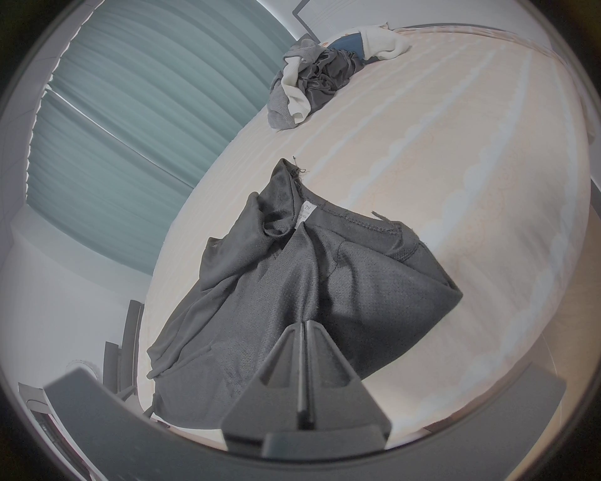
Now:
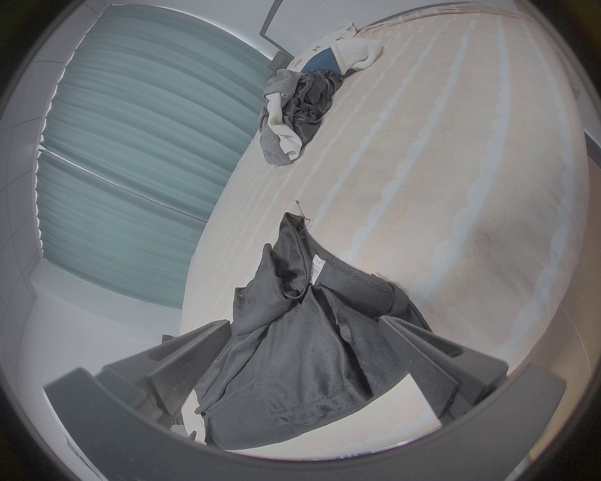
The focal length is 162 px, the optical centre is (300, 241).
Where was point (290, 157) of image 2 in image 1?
[295, 120]
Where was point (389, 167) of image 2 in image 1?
[398, 129]
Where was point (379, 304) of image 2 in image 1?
[381, 245]
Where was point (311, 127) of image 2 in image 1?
[323, 96]
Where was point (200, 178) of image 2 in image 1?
[197, 142]
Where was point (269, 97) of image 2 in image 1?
[288, 60]
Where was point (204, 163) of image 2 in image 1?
[205, 128]
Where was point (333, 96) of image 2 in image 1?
[351, 76]
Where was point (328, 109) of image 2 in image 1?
[344, 86]
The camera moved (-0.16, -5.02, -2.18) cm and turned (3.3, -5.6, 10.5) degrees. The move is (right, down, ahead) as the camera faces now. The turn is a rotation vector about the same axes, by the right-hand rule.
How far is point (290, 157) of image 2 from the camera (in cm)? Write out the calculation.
Same point in image 1: (295, 120)
Lens distortion: too large to triangulate
Depth by eye ~ 33.0 cm
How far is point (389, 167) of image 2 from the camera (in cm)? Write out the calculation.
Same point in image 1: (398, 129)
Lens distortion: too large to triangulate
Depth by eye ~ 15.4 cm
